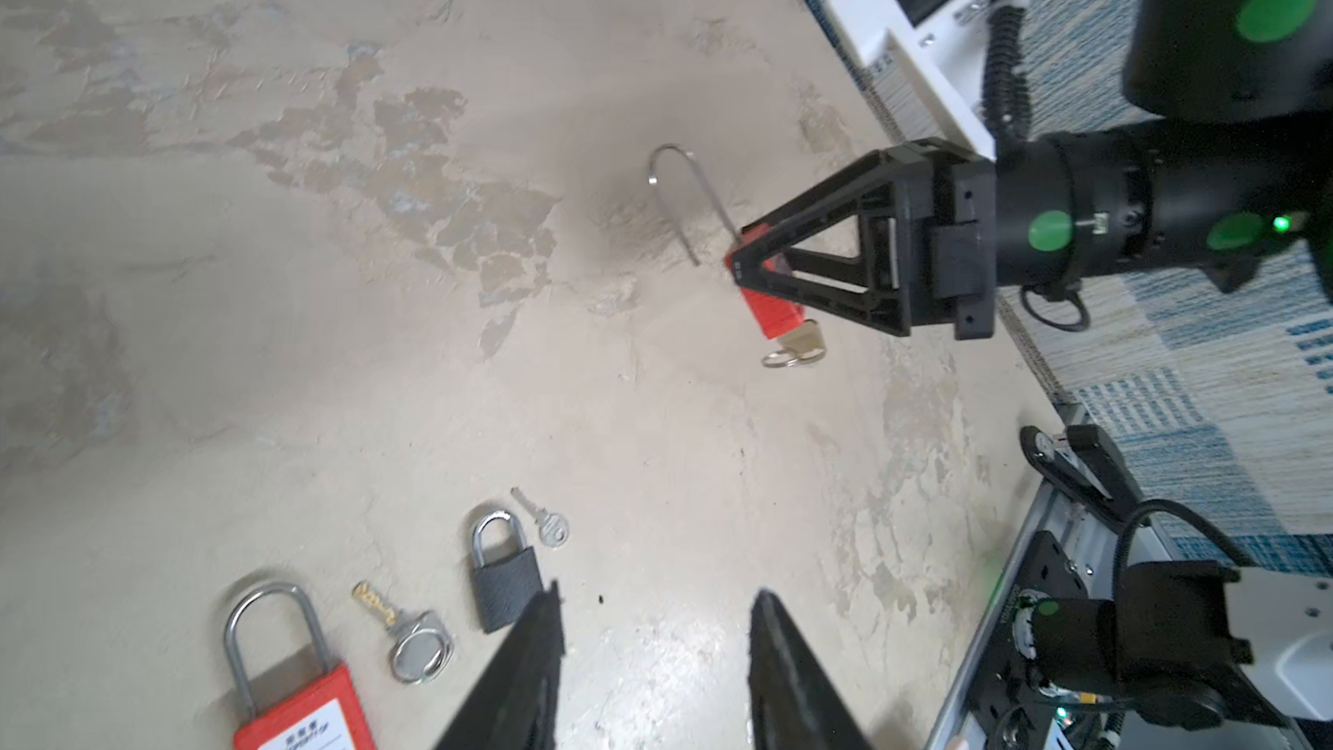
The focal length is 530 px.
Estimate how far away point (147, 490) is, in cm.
22.0
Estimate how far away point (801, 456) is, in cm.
39.8
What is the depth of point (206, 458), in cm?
23.2
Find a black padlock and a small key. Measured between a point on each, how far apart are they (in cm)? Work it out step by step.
Black padlock: pixel (505, 582), depth ≈ 26.2 cm
Small key: pixel (552, 523), depth ≈ 29.4 cm
Offset across the image ≈ 2.3 cm
Depth offset = 29.4 - 26.2 = 3.2 cm
Straight-line distance = sqrt(offset across the image^2 + depth offset^2) = sqrt(2.3^2 + 3.2^2) = 3.9 cm
